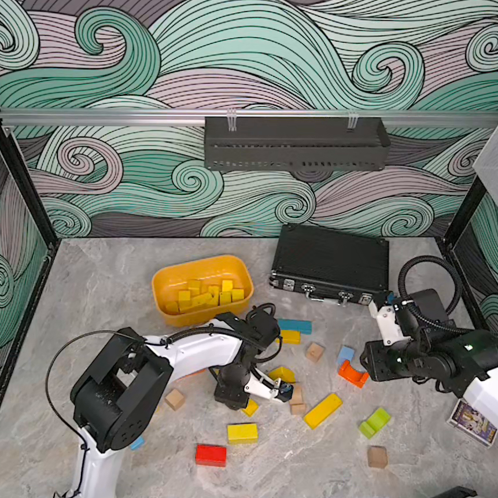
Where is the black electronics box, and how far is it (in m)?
(311, 261), 1.121 m
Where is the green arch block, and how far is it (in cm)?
(379, 420), 87.6 cm
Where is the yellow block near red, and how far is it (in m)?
(238, 434), 0.840 m
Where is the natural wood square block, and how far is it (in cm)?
(314, 351), 97.3 cm
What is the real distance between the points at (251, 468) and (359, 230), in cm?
74.7
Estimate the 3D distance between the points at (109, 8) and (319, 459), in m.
0.977
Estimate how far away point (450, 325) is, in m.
0.591
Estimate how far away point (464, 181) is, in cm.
113.1
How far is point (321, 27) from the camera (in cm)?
84.1
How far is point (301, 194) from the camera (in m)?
1.172
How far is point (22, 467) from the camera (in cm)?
83.2
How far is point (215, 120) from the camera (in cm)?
95.3
